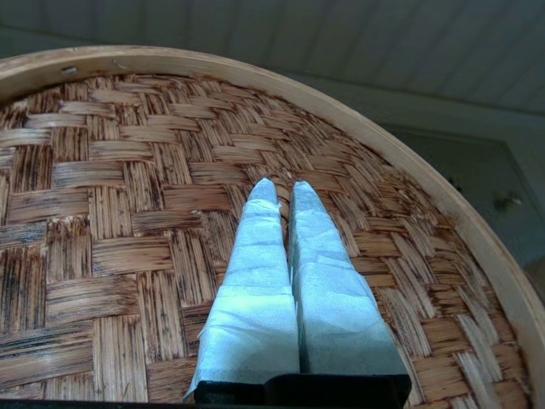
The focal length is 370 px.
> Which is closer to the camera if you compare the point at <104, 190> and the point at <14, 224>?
point at <14, 224>
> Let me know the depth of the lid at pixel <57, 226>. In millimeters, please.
135
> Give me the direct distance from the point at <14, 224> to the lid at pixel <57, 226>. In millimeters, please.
15
